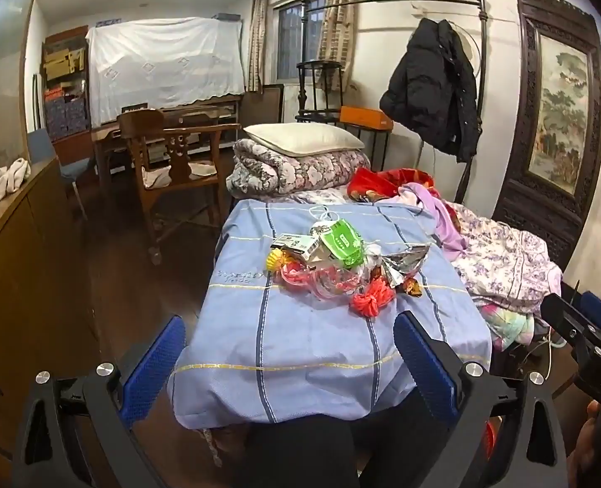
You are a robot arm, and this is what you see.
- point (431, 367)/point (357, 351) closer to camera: point (431, 367)
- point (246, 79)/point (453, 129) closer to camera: point (453, 129)
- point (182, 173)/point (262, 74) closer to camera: point (182, 173)
